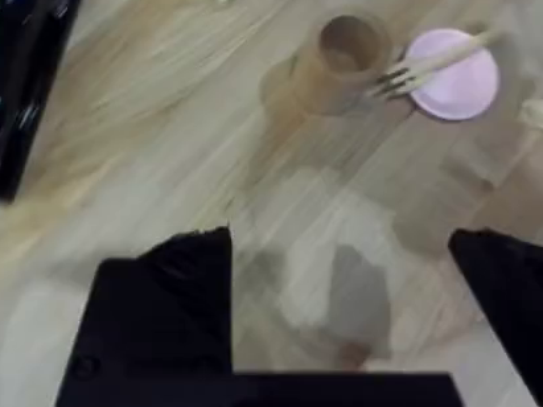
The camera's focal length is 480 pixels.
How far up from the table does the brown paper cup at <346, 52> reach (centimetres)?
5.9
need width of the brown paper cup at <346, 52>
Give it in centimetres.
5.4
